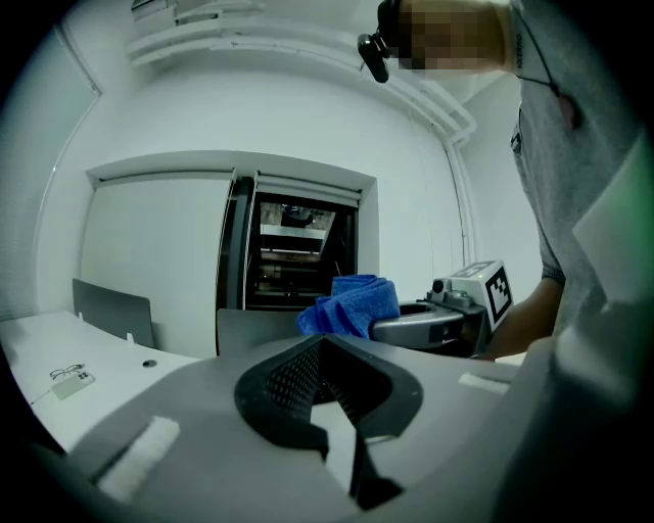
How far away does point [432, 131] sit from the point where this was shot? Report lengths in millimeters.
1242 mm.

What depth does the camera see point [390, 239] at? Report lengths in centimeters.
85.5 cm.

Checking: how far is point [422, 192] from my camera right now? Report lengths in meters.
1.021 m.

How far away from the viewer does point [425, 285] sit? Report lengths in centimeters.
94.0 cm.

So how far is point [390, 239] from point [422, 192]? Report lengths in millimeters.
571 mm.

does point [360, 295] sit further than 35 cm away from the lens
No.

